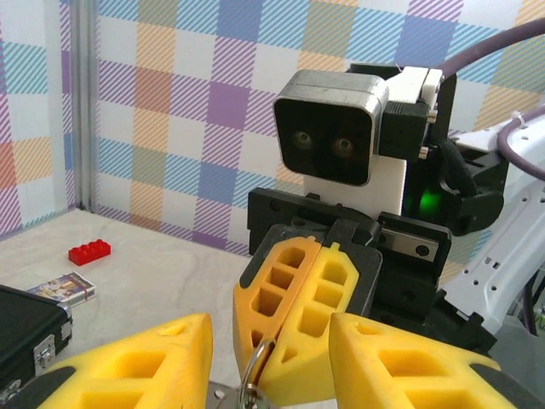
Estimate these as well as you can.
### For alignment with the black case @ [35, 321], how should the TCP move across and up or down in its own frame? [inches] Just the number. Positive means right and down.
-10.3, 8.2

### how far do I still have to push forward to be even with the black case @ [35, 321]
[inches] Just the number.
8.3

